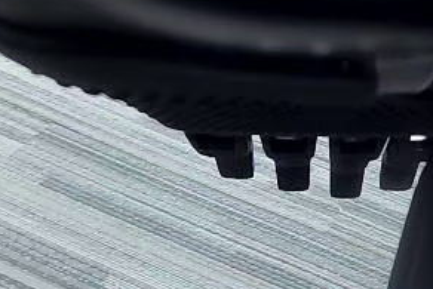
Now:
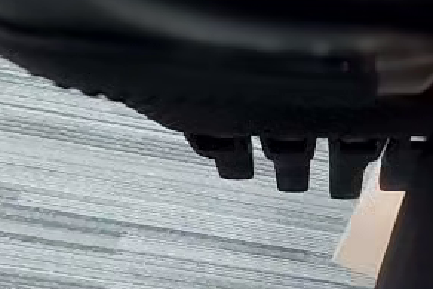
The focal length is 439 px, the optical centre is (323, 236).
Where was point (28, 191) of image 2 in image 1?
[117, 276]
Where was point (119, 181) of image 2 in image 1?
[200, 286]
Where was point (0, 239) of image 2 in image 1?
out of view
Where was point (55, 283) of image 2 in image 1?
out of view
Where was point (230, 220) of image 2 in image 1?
out of view
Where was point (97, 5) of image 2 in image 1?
on the gripper
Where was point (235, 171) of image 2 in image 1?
on the gripper
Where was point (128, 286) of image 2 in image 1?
out of view
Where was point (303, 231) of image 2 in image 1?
out of view
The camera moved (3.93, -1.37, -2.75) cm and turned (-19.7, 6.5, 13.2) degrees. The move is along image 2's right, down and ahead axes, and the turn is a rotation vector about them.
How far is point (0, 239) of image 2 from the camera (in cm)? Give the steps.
Same point in image 1: out of view, so can't triangulate
Depth ≈ 54.0 cm
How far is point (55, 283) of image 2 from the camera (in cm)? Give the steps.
Same point in image 1: out of view, so can't triangulate
Depth ≈ 53.3 cm
